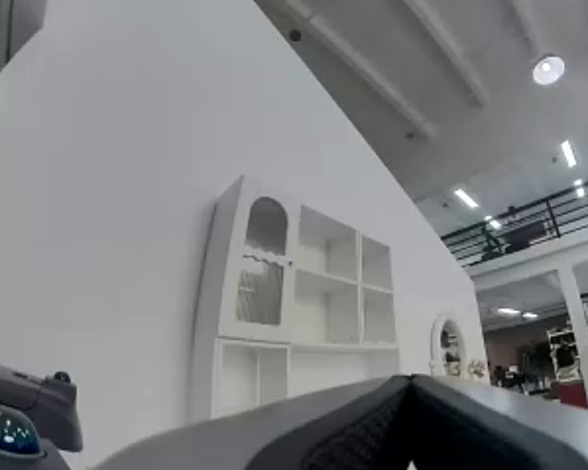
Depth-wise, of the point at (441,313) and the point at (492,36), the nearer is the point at (441,313).
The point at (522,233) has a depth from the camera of 14.5 feet.
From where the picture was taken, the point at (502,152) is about 16.4 feet away.
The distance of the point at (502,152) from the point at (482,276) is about 9.0 feet.
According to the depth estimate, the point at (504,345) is 16.8 feet from the camera.
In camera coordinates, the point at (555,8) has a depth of 9.9 feet.
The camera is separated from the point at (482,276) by 15.5 feet.
